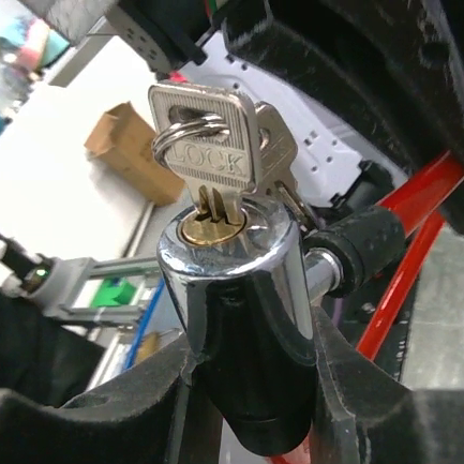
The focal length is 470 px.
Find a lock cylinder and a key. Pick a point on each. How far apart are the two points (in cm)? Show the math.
Lock cylinder: at (235, 273), depth ≈ 7.9 cm
Key: at (206, 122), depth ≈ 7.8 cm
Offset in the image plane ≈ 2.6 cm
Depth offset = 7.9 - 7.8 = 0.1 cm
Distance = √(offset in the image plane² + depth offset²) = √(2.6² + 0.1²) = 2.6 cm
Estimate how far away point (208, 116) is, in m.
0.079
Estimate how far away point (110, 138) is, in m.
2.625
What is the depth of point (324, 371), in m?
0.090
